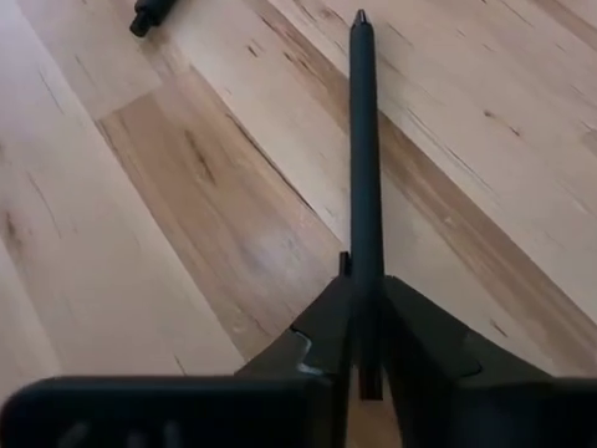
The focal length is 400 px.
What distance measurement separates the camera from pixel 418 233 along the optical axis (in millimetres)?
126

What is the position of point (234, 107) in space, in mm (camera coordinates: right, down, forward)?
(-24, -44, 154)

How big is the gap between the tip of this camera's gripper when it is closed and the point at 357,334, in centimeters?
1.1

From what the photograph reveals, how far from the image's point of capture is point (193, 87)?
0.525ft

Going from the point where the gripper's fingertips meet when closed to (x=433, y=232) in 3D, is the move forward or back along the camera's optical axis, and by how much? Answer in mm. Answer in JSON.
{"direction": "forward", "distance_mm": 18}

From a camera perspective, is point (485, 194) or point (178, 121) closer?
point (485, 194)

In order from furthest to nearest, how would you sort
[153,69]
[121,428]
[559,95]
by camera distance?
[153,69] > [559,95] > [121,428]

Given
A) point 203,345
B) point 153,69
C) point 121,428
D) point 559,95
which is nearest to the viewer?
point 121,428

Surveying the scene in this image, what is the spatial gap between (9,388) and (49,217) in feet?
0.18

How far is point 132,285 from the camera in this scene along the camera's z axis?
0.13 m

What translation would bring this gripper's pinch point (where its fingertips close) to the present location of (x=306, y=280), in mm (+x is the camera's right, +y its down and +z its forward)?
(-18, -3, 16)

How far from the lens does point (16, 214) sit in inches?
5.66

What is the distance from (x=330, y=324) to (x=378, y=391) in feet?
0.14

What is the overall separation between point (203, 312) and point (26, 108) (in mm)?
110

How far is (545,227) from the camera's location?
0.403 feet

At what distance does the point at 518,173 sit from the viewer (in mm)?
132

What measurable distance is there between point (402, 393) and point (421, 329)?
0.02 m

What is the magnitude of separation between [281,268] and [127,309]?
0.157ft

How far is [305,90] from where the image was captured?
155mm

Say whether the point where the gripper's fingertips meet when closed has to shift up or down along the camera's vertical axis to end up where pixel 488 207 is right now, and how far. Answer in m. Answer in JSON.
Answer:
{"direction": "up", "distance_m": 0.026}

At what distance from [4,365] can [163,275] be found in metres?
0.05

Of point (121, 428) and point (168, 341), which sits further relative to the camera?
point (168, 341)

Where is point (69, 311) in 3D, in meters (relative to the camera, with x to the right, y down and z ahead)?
(-0.069, 0.027, 0.127)

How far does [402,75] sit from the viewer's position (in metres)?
0.15

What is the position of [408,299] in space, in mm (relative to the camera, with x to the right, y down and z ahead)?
(24, 16, 86)

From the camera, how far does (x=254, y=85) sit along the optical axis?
15.8 cm

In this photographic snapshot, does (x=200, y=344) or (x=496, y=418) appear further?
(x=200, y=344)
